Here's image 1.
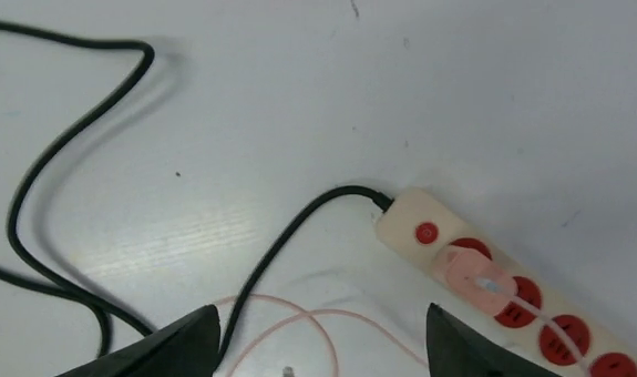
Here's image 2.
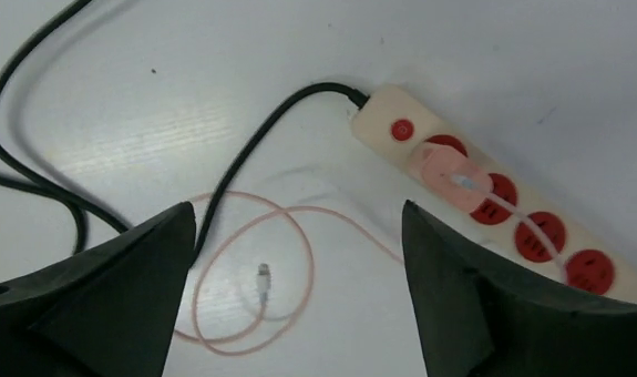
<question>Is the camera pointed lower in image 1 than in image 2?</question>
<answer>no</answer>
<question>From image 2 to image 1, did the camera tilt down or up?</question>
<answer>up</answer>
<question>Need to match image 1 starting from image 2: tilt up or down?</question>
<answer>up</answer>
